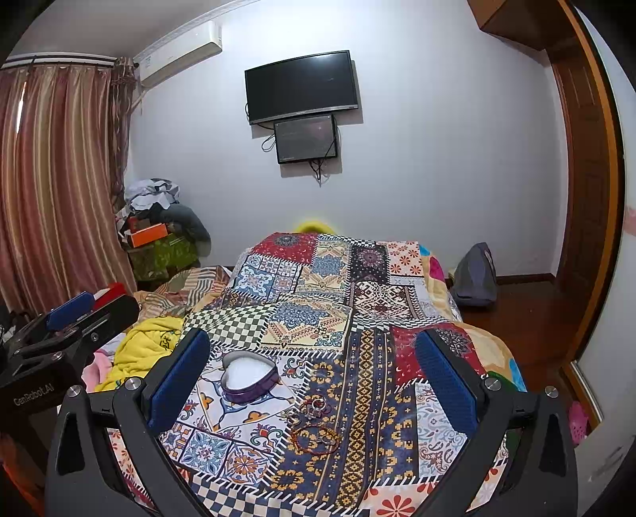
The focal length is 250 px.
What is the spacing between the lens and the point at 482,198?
1.358 metres

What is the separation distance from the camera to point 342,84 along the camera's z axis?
1234 millimetres

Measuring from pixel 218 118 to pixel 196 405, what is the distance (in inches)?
73.10

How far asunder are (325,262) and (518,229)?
1.610 metres

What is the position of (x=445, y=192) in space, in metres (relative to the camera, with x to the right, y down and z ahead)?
(0.903, -0.473, 1.416)

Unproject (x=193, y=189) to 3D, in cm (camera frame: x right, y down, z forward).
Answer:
(-95.2, -60.4, 178.0)

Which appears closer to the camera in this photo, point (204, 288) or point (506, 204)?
point (204, 288)

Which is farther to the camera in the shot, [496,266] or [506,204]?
[496,266]

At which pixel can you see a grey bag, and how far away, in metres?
[475,275], 1.313 metres

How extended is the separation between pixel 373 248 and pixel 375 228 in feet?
2.369

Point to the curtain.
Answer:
[76, 179]

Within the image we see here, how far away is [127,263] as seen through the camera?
1592 millimetres

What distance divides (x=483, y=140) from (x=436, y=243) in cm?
83.7

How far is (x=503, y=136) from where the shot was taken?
1.138 metres

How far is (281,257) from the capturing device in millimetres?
931

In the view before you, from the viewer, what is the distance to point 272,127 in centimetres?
149.4

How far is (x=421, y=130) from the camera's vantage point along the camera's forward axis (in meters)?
1.296

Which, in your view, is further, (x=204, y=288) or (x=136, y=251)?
(x=136, y=251)

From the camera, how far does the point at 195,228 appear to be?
1.758 metres
